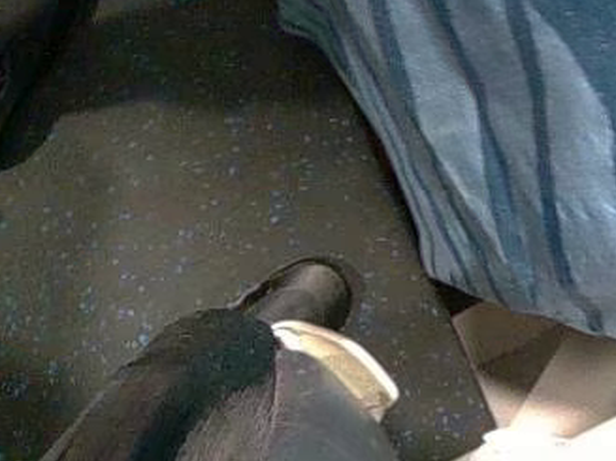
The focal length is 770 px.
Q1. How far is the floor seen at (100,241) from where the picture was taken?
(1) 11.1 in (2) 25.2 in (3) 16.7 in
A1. 2

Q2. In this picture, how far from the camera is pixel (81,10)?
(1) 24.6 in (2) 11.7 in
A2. 1

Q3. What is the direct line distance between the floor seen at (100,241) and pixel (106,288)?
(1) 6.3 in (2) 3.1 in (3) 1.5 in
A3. 3

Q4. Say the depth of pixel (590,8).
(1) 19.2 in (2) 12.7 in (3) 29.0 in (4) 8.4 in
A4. 4

